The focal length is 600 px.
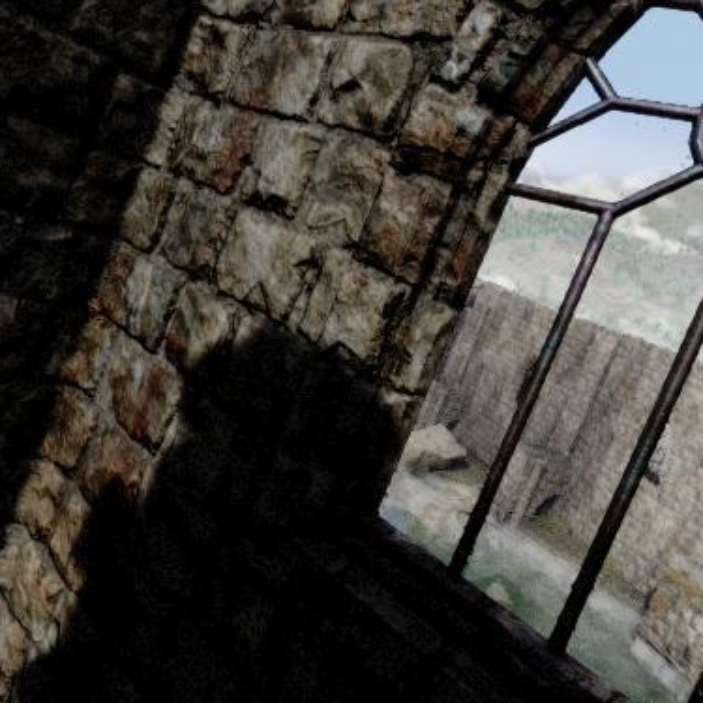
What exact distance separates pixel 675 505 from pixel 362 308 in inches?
1123

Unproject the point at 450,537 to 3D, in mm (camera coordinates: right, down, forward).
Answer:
(4304, 8028, 28130)

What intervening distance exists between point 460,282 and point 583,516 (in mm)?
30779

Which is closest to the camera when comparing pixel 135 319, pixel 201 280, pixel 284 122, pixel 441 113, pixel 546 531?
pixel 441 113

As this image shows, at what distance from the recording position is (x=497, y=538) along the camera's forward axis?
94.6ft

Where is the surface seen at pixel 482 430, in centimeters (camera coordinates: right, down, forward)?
(771, 446, 3718)

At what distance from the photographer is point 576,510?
100ft

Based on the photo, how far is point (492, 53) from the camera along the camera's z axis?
79.0 inches

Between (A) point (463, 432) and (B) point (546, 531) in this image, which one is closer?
(B) point (546, 531)

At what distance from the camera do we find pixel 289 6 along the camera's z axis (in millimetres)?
2565

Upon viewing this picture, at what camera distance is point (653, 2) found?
6.39ft

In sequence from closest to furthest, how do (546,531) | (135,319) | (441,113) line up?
1. (441,113)
2. (135,319)
3. (546,531)

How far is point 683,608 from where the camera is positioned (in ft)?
73.1

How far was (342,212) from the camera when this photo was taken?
232 centimetres

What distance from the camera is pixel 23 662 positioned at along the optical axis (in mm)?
3200

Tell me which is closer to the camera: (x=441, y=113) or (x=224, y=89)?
(x=441, y=113)

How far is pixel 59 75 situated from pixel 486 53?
1.85 m

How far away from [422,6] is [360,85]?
0.37 metres

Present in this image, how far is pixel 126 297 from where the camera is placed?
3.02m

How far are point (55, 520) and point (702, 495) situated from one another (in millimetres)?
27840

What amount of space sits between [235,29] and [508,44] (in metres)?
1.46

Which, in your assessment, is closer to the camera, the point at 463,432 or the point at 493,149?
the point at 493,149

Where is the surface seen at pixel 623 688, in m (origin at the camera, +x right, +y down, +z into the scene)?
(8.62, 10.63, 21.32)
